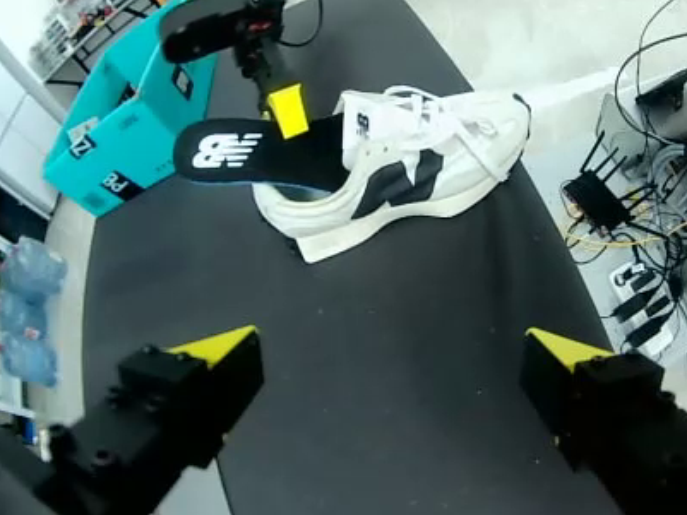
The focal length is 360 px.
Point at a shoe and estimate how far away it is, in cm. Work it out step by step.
Pixel: (422, 156)
Opposite edges: (372, 94), (413, 216)
Span in the image = sqrt((413 - 372)**2 + (216 - 94)**2) = 129 px
Real span ~ 12.6 cm
Distance from the camera = focal length * real span / span in the image = 360 * 12.6 / 129 = 35.2 cm
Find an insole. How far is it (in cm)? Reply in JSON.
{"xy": [225, 149], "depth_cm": 28.2}
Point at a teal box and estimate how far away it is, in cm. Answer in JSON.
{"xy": [144, 98], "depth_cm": 39.9}
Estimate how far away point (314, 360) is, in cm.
32.4
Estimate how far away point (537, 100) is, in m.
1.36
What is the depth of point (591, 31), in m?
1.49
